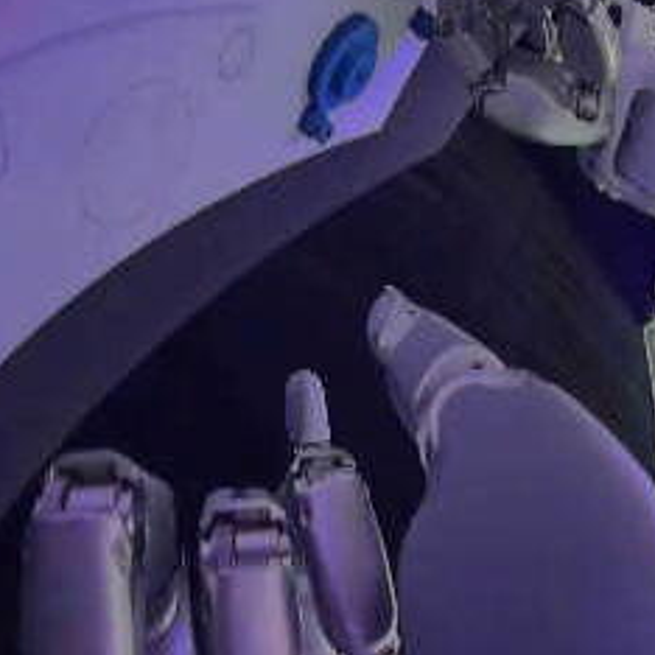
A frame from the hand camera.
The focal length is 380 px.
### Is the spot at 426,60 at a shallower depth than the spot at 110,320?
Nope.

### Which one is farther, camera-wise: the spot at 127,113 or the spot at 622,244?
spot at 622,244

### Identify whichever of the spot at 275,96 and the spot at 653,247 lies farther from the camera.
spot at 653,247

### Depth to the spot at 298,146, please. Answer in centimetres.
31.2

